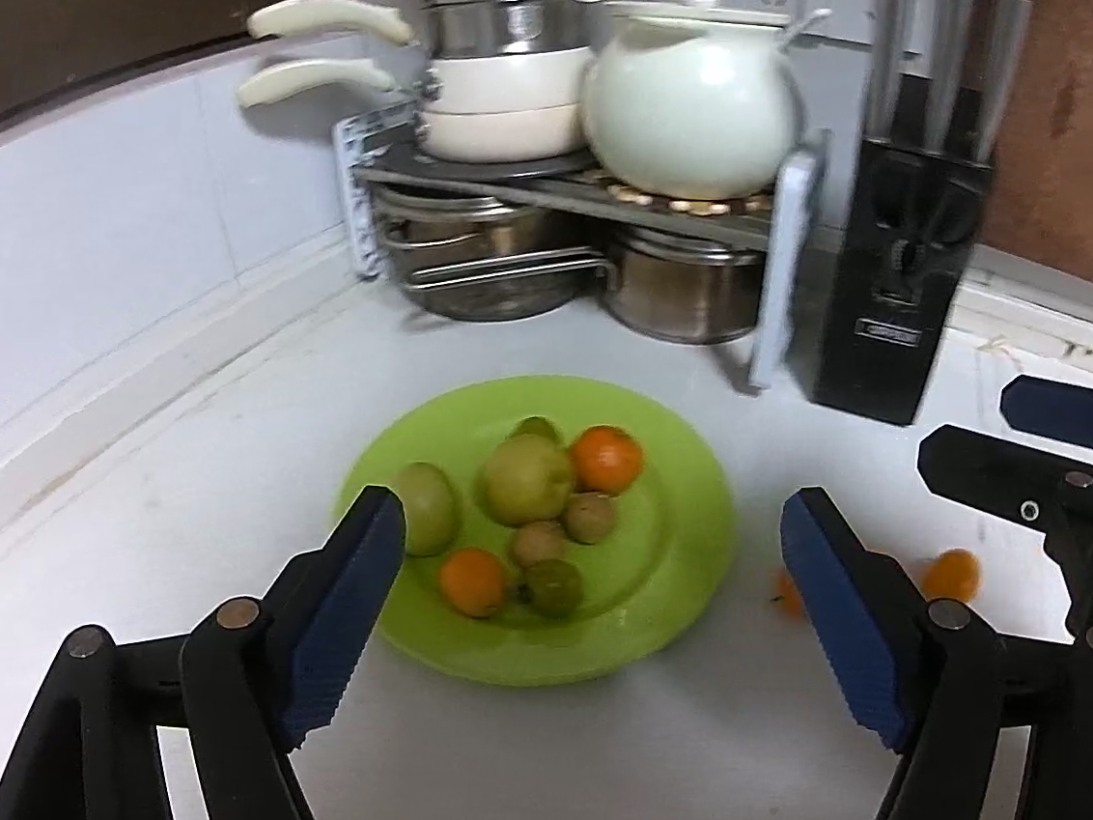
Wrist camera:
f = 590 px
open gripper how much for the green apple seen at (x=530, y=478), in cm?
5.0
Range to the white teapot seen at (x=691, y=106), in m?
0.334
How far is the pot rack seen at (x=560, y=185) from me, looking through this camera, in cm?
42.2
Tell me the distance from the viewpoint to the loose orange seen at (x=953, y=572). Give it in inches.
9.8
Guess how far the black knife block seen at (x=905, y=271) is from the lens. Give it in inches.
13.4
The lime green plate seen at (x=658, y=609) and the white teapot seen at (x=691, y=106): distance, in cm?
27.9
